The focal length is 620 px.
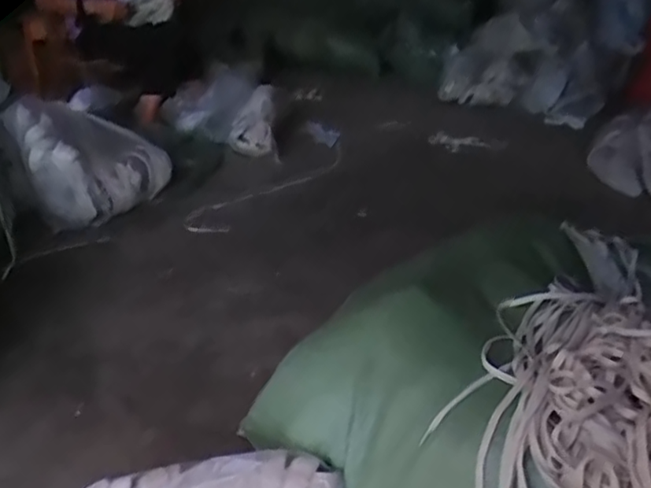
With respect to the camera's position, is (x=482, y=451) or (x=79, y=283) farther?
(x=79, y=283)

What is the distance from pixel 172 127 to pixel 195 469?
173.0 cm

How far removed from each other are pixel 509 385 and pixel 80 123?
5.252 ft

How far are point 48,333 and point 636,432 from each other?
1.233 metres

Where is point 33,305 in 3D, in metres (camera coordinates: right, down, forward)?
(-0.692, 0.144, 1.462)

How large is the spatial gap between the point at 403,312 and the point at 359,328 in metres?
0.068

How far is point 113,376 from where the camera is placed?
48.90 inches

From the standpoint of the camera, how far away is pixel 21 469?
100.0 cm

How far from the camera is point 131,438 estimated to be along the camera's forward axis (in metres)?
1.069

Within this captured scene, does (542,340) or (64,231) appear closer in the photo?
(542,340)

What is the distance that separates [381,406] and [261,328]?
0.687m

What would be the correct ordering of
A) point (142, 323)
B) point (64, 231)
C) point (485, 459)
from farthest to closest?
1. point (64, 231)
2. point (142, 323)
3. point (485, 459)

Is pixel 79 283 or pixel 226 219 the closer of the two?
pixel 79 283

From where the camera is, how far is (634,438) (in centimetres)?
57.2

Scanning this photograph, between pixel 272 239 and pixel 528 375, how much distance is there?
1.490 m

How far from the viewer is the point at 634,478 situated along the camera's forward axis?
550 millimetres

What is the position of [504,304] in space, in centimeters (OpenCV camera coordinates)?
(24.6, 8.2, 85.0)

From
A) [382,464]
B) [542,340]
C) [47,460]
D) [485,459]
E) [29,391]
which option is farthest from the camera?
[29,391]

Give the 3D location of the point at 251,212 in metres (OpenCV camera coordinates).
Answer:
(-0.254, -0.107, 2.127)

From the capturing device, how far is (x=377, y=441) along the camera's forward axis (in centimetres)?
71.8

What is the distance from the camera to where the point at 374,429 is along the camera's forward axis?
72.3 centimetres

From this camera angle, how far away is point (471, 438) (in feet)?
2.204

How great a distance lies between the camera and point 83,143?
1832mm
